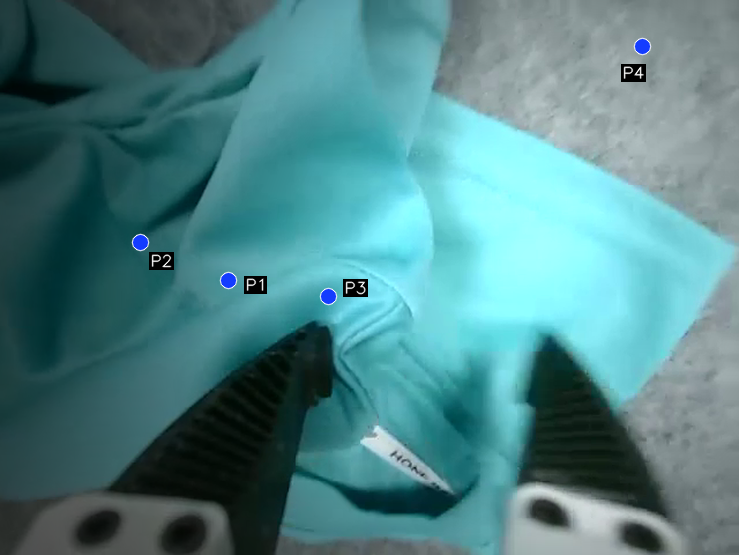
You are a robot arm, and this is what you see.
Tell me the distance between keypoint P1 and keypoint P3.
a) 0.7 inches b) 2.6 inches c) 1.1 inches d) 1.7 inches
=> c)
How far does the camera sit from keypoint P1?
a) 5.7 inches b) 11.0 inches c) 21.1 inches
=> a)
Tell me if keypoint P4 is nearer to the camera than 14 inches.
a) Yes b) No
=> a)
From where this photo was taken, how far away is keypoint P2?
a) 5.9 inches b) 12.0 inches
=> a)
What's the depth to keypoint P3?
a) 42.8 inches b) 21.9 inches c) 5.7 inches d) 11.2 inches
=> c)
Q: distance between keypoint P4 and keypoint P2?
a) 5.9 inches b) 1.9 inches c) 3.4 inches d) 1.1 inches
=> a)
